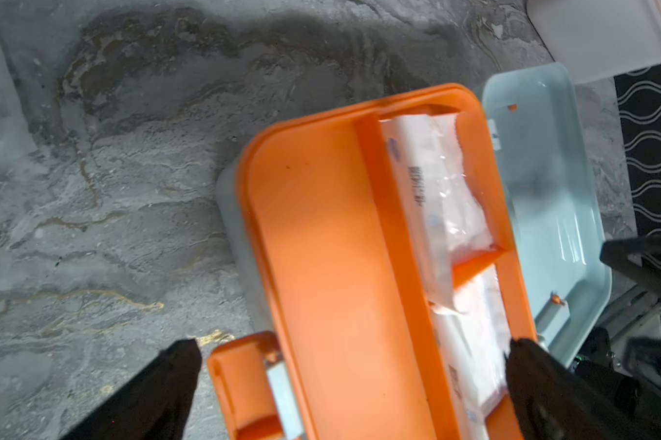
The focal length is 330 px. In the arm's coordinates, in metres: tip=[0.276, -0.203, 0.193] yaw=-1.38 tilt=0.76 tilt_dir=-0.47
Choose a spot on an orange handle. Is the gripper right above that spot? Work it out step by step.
Orange handle: pixel (238, 358)
Where the gripper would land: (278, 301)
Error right in the picture ~ -0.018 m
Error up in the picture ~ -0.023 m
Picture right, in the arm's axes = (cos(yaw), sin(yaw)) = (cos(-1.38), sin(-1.38)) = (0.190, -0.982)
Picture up, in the arm's axes = (-sin(yaw), cos(yaw)) = (0.982, 0.190)
Move = error right * picture right + error up * picture up = -0.018 * (0.190, -0.982) + (-0.023) * (0.982, 0.190) = (-0.026, 0.013) m
Goal = tip + move = (0.276, -0.203) + (-0.026, 0.013) = (0.250, -0.190) m
Distance to move = sqrt((-0.026)**2 + 0.013**2) = 0.029 m
Lined up (within 0.02 m)? 0.029 >= 0.02, so no
